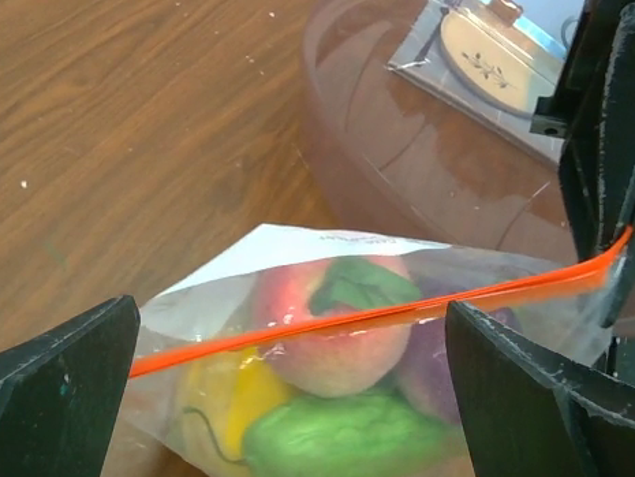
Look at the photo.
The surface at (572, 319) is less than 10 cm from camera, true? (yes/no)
no
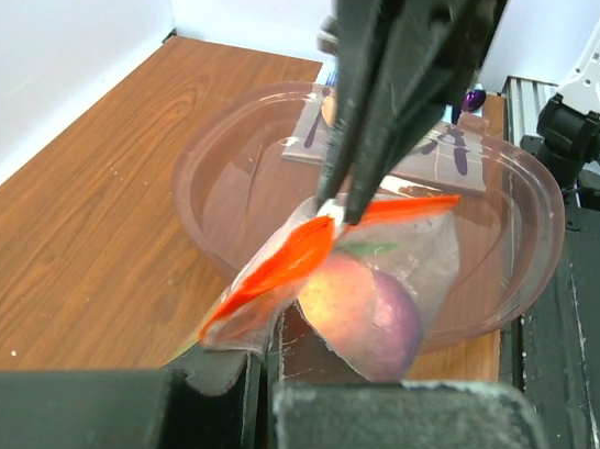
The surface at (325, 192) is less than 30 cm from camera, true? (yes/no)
yes
